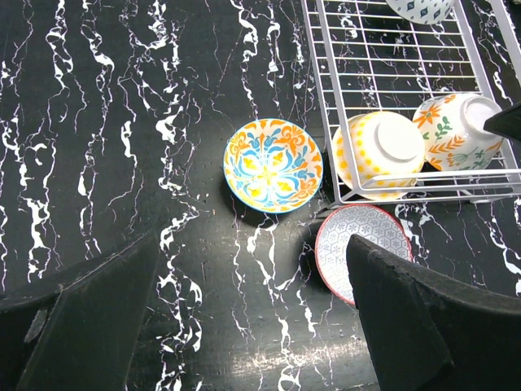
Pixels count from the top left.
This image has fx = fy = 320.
Suppose I mirror this picture across its vertical axis. Would the rack at (378, 61) then appear on the right or left? Left.
With the gripper at the image centre, which of its sides is less likely to bump the rack at (378, 61), left or right? Left.
